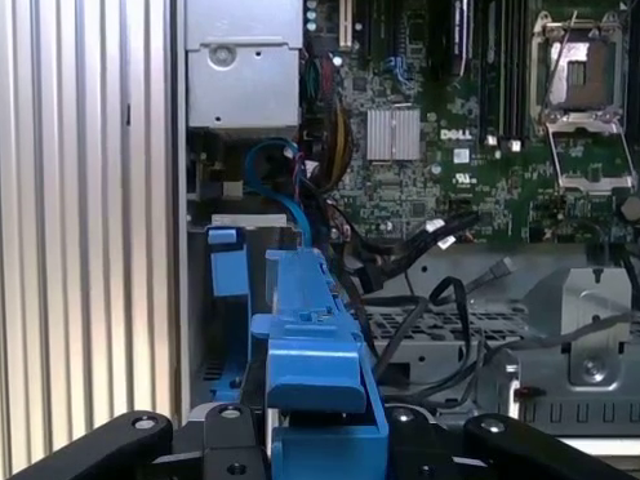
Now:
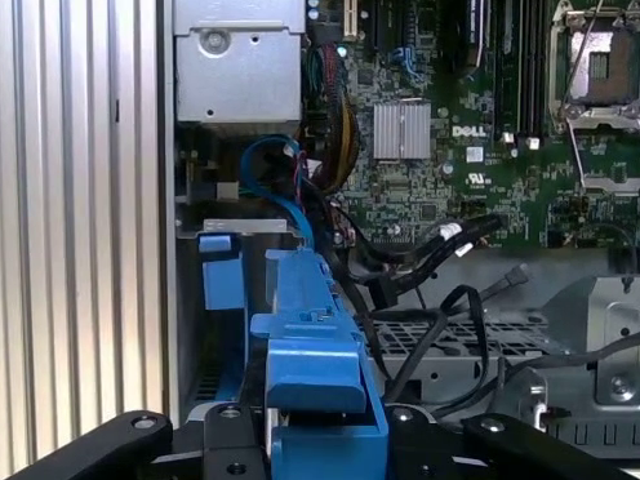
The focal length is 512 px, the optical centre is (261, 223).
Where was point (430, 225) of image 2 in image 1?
[420, 221]
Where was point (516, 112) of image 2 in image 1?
[499, 117]
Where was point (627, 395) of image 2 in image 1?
[598, 376]
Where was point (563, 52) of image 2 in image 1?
[543, 61]
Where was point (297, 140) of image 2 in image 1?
[296, 142]
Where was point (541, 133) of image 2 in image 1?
[522, 136]
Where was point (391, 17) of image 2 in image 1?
[383, 28]
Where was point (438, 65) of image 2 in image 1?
[427, 73]
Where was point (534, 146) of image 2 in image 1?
[516, 148]
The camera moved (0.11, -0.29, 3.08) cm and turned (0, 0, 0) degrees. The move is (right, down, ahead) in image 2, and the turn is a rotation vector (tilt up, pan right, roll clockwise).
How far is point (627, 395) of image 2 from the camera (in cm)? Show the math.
In image 1: (598, 376)
Lens distortion: small
Corrected for the turn = (598, 376) rotated by (0, 0, 0) degrees = (598, 376)
Shift in x = 598 - 627 = -29 px
Pixels from centre = 598 - 261 = 337 px
Depth = (focal length × move right - pixels from centre × move ahead) / shift = (512 × 0.11 - 337 × 3.08) / (-29) = (56.32 - 1037.96) / (-29) = -981.64 / (-29) = 33.8 cm
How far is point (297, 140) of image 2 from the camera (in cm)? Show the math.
In image 1: (296, 142)
Lens distortion: small
Corrected for the turn = (296, 142) rotated by (0, 0, 0) degrees = (296, 142)
Shift in y = 142 - 140 = 2 px, too small to triangulate
Depth by eye ≈ 39.9 cm
